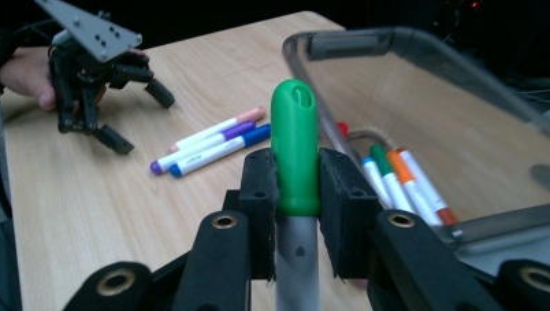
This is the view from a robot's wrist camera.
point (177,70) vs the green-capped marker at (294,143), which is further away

point (177,70)

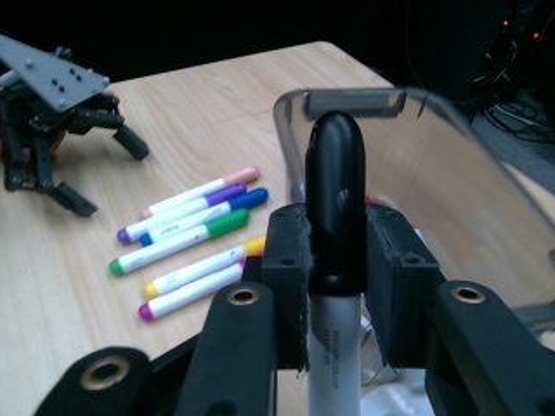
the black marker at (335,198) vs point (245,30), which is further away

point (245,30)

